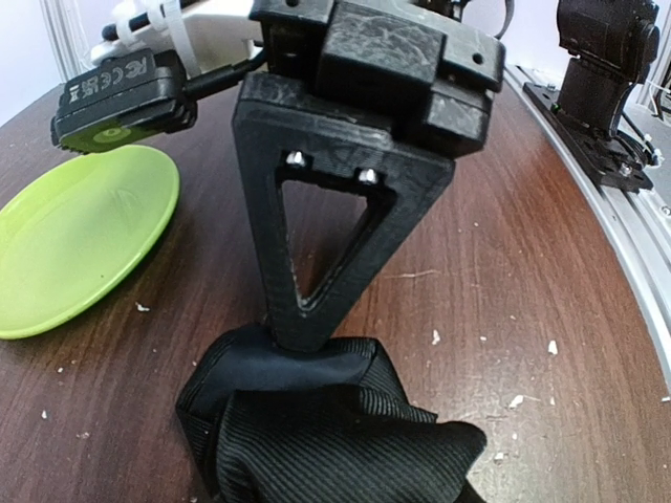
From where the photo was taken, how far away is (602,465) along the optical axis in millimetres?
93

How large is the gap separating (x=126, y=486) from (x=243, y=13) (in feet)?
0.52

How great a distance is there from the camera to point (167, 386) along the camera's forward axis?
0.381ft

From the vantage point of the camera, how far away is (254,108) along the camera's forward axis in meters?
0.09

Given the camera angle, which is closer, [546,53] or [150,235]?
[150,235]

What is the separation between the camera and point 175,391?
4.54 inches

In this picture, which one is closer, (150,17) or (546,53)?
(150,17)

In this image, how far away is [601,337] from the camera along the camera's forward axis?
0.431ft

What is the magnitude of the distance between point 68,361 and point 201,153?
162 mm

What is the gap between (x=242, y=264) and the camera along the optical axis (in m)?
0.16

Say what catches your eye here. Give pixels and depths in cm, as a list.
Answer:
- folded ribbed fabric [336,441]: 6.9 cm

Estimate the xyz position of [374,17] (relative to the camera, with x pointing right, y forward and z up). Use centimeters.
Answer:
(0.7, 6.5, 5.4)

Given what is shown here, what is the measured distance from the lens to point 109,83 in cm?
8.7

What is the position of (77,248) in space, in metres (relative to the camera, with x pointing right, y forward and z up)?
(-0.149, 0.159, 0.007)

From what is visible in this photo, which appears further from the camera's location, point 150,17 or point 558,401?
point 558,401

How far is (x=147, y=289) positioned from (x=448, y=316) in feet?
0.44

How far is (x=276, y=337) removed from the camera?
4.49 inches

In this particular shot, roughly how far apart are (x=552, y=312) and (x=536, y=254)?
3.7 cm
